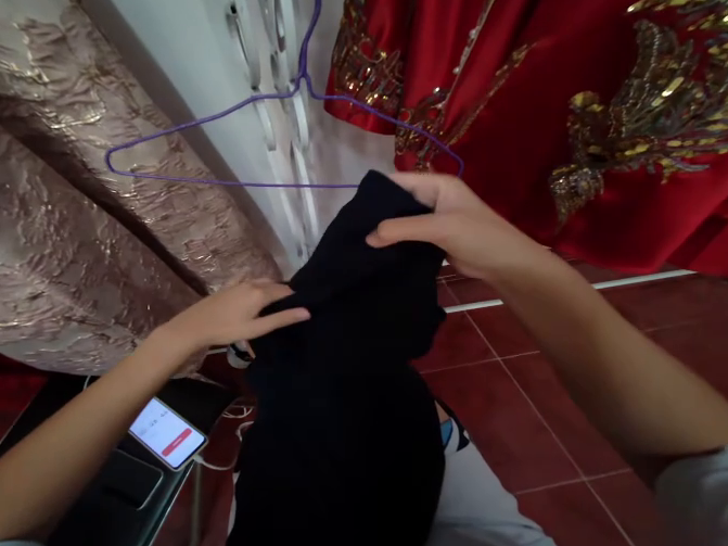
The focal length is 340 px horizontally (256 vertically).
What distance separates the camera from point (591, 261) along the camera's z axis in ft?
1.317

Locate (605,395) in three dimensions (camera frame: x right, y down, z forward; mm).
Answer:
(164, 113, 268)

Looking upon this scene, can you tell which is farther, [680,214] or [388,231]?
[680,214]

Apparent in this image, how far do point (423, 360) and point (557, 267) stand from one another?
35.58 inches

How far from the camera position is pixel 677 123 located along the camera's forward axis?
0.296 m

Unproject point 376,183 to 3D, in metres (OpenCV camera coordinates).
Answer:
(0.006, -0.073, 0.215)

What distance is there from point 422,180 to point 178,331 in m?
0.274

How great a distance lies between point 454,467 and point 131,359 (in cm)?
38.1

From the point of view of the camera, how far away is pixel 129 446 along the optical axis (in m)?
0.524

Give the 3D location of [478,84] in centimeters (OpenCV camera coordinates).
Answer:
(11.5, -26.0, 38.4)

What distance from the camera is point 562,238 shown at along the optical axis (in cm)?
40.4

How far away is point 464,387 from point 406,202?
42.85 inches

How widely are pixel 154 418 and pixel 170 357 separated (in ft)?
1.327

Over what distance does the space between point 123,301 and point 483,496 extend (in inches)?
21.37

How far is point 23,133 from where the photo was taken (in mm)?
325

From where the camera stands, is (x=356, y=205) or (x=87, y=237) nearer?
(x=356, y=205)

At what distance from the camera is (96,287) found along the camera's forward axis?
15.24 inches

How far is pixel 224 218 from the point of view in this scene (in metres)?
0.561

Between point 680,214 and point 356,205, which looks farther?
point 680,214

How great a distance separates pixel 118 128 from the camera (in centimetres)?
36.1

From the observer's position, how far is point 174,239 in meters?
0.517
